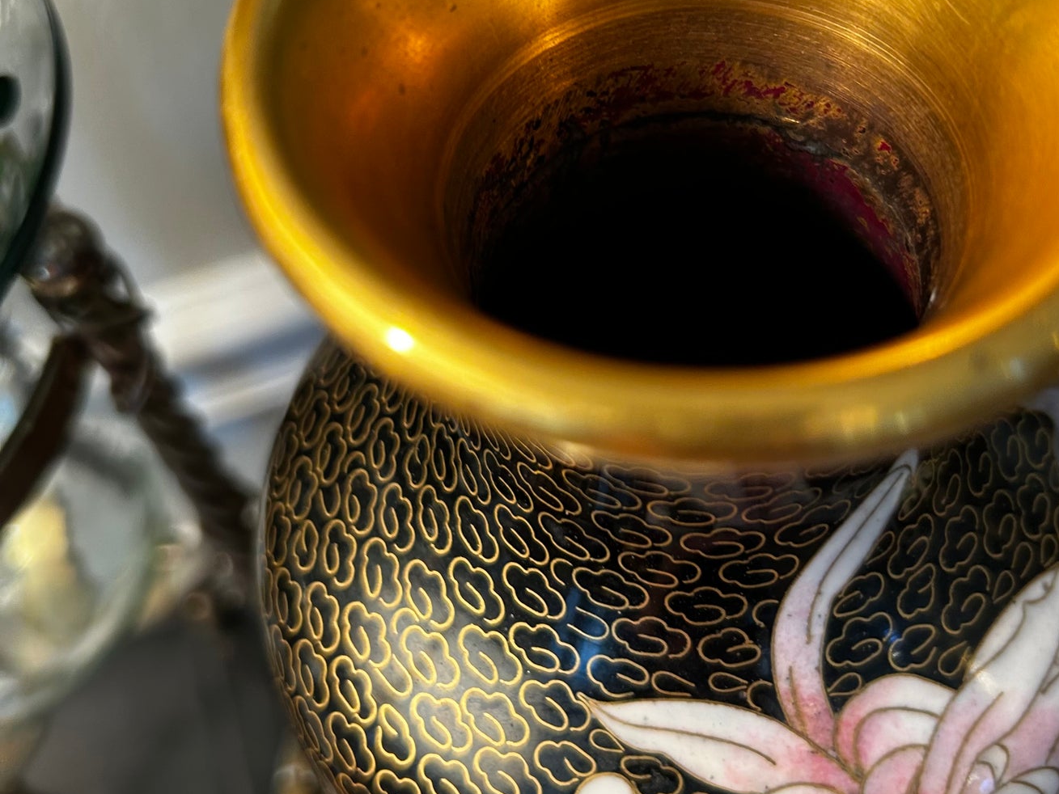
Input: width of the twisted metal rod near (134, 369) (mm)? Format: JSON
Output: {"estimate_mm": 12}
